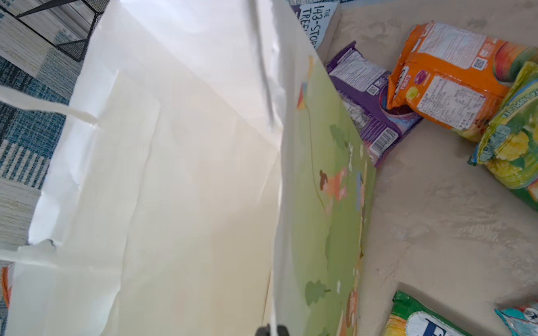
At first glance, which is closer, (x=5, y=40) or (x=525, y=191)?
(x=525, y=191)

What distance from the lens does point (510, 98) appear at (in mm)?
288

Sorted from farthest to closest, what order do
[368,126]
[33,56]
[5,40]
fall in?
[33,56], [5,40], [368,126]

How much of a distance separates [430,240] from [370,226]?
6.3cm

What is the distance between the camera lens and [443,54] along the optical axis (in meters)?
0.337

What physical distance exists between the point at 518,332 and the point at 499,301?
2.8 cm

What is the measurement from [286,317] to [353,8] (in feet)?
1.645

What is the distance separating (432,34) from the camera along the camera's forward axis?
35.4cm

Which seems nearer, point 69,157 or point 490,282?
point 69,157

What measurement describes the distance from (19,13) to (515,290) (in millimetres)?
934

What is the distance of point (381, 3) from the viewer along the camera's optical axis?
45.6 centimetres

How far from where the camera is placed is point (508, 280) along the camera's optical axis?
0.258 meters

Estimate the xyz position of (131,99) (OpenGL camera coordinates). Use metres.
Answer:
(-0.083, 0.037, -0.168)

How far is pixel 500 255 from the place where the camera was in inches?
10.57

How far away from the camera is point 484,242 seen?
0.278m

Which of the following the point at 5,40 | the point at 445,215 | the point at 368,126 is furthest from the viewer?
the point at 5,40

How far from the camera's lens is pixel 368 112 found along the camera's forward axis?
354 mm

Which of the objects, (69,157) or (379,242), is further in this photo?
(379,242)

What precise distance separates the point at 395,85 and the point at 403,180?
0.113 meters

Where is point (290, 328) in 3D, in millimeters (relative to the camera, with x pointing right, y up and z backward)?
(8, -57, -98)

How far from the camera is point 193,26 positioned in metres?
0.136

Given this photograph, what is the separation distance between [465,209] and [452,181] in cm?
3.3

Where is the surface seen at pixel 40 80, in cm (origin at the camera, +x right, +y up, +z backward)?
(-51.0, 18.2, -62.8)
